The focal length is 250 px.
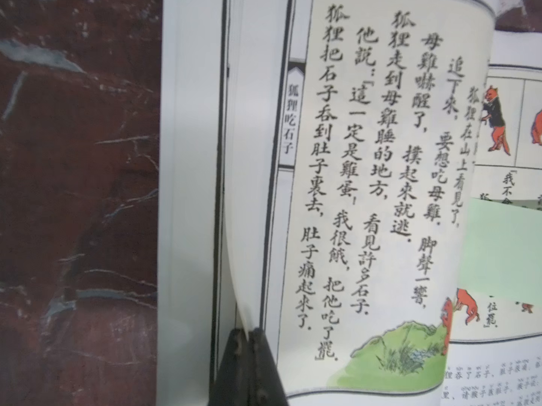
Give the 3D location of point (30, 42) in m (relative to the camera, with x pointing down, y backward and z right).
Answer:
(-0.067, -0.099, -0.106)

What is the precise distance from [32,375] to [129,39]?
0.158 metres

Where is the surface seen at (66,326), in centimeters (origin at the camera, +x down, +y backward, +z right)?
(5.7, -11.5, -10.0)

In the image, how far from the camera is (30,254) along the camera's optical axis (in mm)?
107

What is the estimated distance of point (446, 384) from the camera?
0.492 feet

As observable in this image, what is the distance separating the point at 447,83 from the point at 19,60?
6.97 inches

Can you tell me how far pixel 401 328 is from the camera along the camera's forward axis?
0.380 feet

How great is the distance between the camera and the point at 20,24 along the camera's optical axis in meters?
0.097

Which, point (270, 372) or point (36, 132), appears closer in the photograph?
point (270, 372)

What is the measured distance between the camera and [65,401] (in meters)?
0.118

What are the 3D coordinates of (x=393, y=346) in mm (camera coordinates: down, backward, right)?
(58, -117, 52)

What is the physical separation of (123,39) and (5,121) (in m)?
0.063

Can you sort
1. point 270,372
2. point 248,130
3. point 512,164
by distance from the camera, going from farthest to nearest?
1. point 512,164
2. point 248,130
3. point 270,372

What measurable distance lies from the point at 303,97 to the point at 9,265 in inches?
5.82

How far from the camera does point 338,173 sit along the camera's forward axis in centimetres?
10.1

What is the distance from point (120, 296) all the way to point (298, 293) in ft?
0.290

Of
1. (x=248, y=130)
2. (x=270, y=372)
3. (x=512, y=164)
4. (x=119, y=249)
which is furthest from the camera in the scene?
(x=512, y=164)

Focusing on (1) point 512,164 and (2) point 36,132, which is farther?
(1) point 512,164

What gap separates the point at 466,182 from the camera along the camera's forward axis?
11.2 centimetres

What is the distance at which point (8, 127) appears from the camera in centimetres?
10.0

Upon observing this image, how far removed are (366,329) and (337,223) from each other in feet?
0.151

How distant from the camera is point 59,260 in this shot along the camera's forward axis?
4.37 inches
